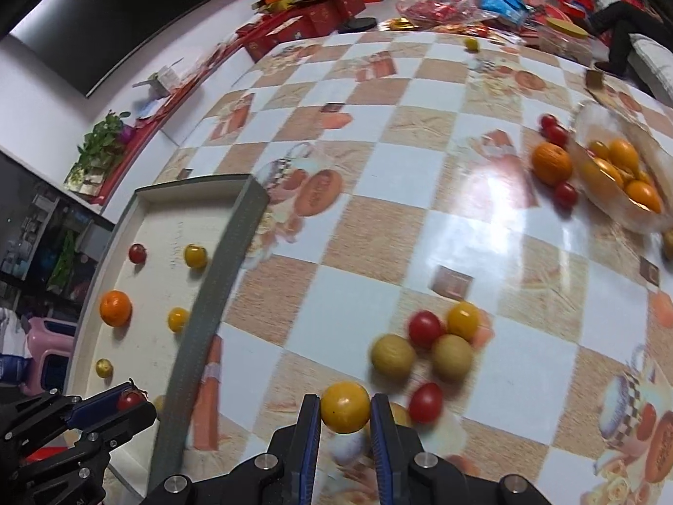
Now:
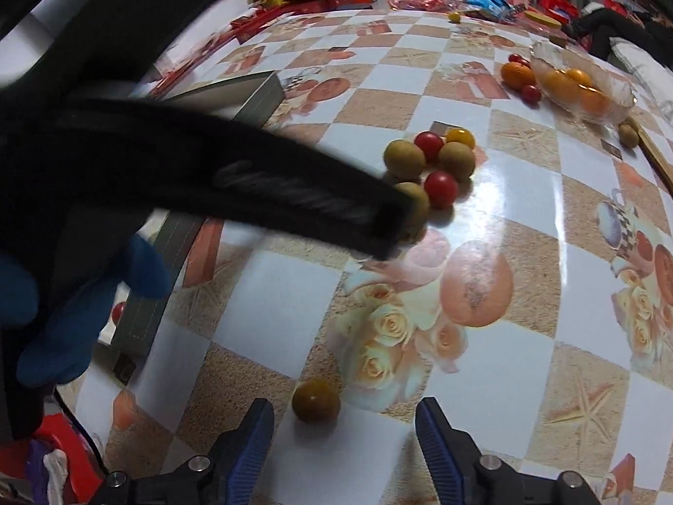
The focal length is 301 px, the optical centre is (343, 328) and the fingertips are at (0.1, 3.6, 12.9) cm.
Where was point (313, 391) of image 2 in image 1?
out of view
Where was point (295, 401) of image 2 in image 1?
out of view
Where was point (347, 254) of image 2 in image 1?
[330, 461]
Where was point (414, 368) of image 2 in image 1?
out of view
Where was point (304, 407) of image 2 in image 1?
out of view
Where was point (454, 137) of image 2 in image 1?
[455, 324]
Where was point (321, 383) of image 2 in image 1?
out of view
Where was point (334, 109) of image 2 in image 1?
[323, 235]
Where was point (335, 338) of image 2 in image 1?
out of view
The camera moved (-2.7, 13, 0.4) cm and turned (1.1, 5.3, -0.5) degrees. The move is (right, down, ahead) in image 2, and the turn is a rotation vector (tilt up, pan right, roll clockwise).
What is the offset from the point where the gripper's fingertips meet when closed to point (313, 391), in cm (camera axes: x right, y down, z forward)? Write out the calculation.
Match in image 1: out of view, so can't triangulate
Depth by eye ≈ 13.6 cm
Right of the camera = (x - centre x) · depth / focal length = (313 - 343) · 13.6 / 301 = -1.4 cm
Down from the camera = (y - centre y) · depth / focal length = (391 - 328) · 13.6 / 301 = 2.8 cm
Offset = (right, down, depth) - fingertips = (-1.4, 2.8, 13.6) - (0.1, 3.6, 12.9) = (-1.5, -0.8, 0.7) cm
Between the fingers? maybe
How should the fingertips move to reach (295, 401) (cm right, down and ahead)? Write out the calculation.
Match in image 1: out of view, so can't triangulate
Depth by eye ≈ 13.6 cm
Right of the camera = (x - centre x) · depth / focal length = (295 - 343) · 13.6 / 301 = -2.2 cm
Down from the camera = (y - centre y) · depth / focal length = (401 - 328) · 13.6 / 301 = 3.3 cm
Offset = (right, down, depth) - fingertips = (-2.2, 3.3, 13.6) - (0.1, 3.6, 12.9) = (-2.3, -0.3, 0.7) cm
Between the fingers? maybe
